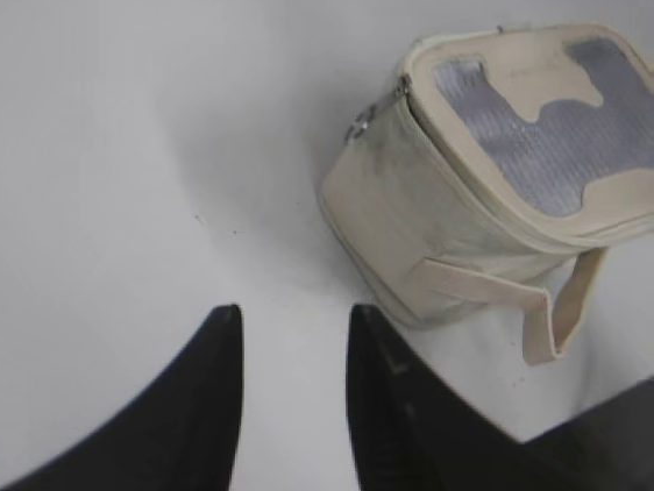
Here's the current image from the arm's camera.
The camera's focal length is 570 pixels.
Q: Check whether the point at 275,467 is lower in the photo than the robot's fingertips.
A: yes
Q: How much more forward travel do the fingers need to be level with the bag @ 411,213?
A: roughly 7.8 in
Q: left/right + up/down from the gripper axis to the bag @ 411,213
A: 2.7 in right; 2.0 in down
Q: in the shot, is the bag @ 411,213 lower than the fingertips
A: no
